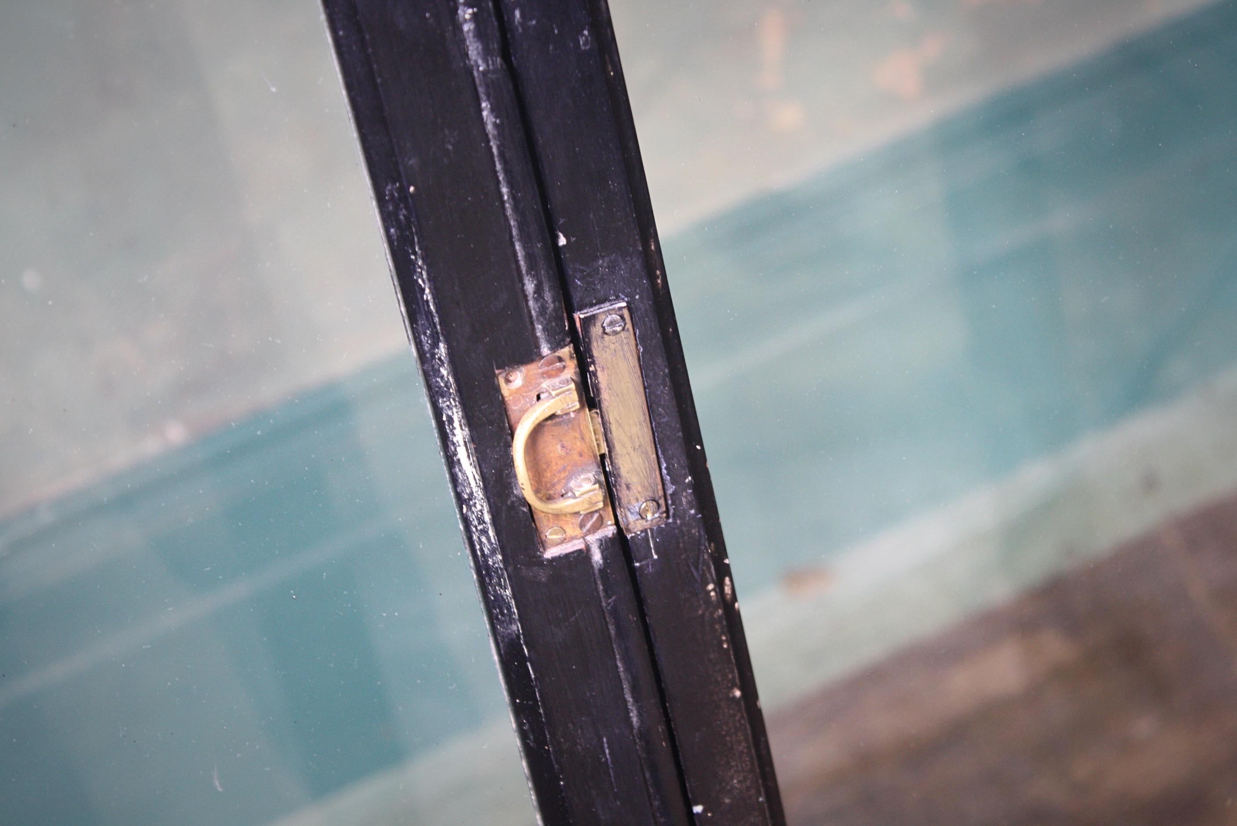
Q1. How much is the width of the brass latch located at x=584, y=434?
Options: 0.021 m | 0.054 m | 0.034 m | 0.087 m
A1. 0.034 m

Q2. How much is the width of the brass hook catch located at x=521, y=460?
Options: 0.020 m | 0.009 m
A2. 0.020 m

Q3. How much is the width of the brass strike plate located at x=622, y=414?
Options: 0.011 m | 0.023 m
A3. 0.011 m

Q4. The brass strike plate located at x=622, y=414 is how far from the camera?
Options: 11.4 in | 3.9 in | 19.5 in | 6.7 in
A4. 11.4 in

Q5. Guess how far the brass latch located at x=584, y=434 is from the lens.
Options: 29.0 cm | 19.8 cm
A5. 29.0 cm

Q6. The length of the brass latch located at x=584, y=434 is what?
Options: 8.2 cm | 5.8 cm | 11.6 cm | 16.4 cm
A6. 5.8 cm

